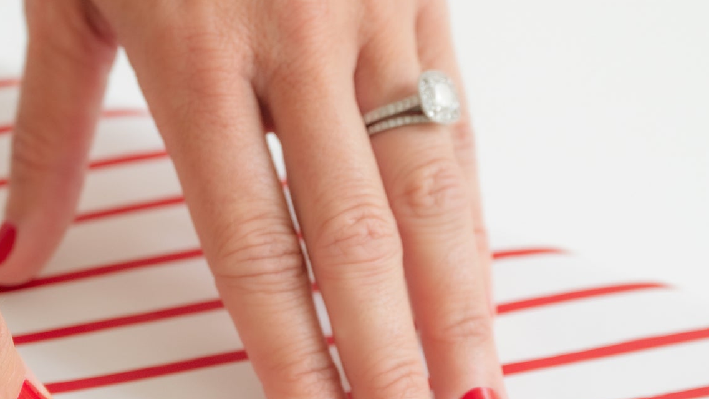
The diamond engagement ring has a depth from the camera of 41 cm.
